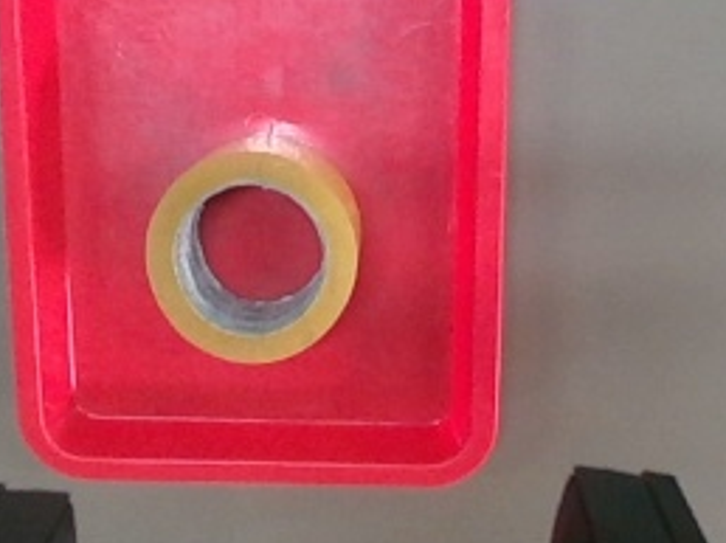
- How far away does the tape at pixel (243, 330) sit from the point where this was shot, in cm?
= 57.8
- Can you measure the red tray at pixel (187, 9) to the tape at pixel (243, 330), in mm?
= 175
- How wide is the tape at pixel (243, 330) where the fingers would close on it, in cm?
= 11.9
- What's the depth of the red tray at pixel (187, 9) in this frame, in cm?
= 58.9
